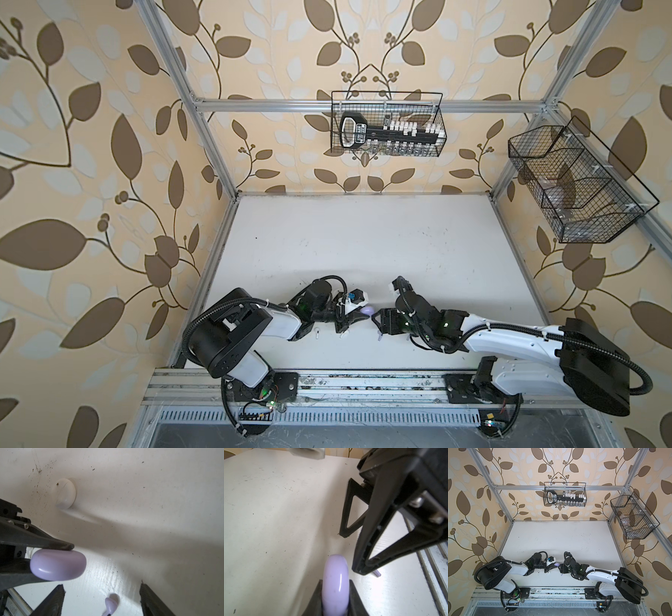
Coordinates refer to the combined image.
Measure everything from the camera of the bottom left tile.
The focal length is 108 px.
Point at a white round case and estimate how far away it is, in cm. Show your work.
Pixel: (65, 493)
Edges: (52, 494), (76, 494)
Span in the image = 76 - 52 = 24 px
Actual span: about 4.0 cm
Depth = focal length * actual span / span in the image = 108 * 4.0 / 24 = 18.0 cm
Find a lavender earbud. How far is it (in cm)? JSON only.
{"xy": [109, 607], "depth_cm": 12.9}
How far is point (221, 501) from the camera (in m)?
0.101
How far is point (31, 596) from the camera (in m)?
0.220
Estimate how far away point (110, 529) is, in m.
0.151
